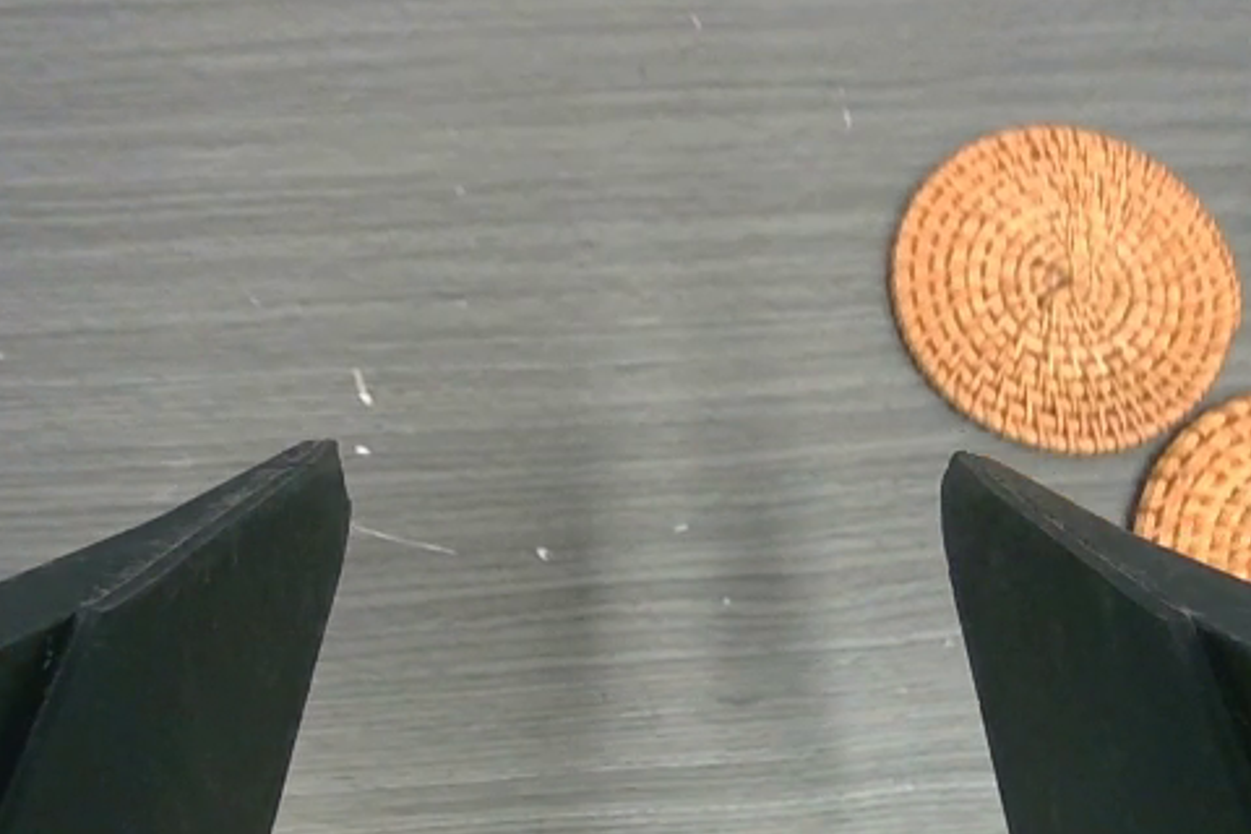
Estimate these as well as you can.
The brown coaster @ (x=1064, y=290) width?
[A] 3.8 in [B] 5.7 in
[A] 3.8 in
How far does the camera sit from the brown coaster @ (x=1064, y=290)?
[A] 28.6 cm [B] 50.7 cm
[A] 28.6 cm
